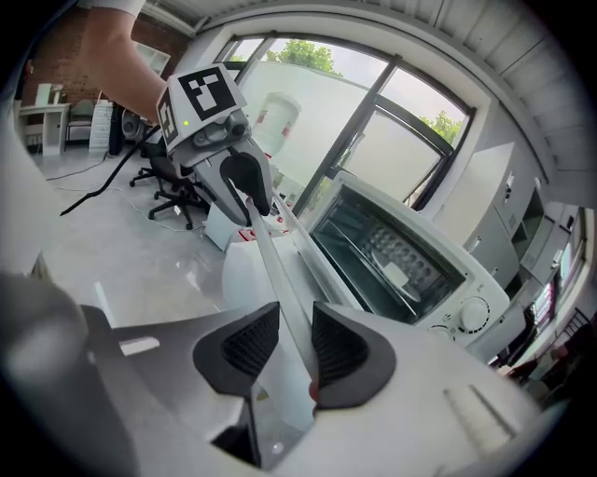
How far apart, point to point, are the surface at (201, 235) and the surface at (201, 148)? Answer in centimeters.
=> 126.3 cm.
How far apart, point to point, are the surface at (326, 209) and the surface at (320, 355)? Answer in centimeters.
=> 32.6 cm.
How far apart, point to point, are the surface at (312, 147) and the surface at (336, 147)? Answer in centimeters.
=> 25.6 cm.
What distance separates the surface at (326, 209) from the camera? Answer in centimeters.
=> 36.1 cm.
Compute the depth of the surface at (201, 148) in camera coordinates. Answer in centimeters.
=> 12.8 cm.
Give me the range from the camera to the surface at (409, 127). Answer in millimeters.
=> 858 mm.
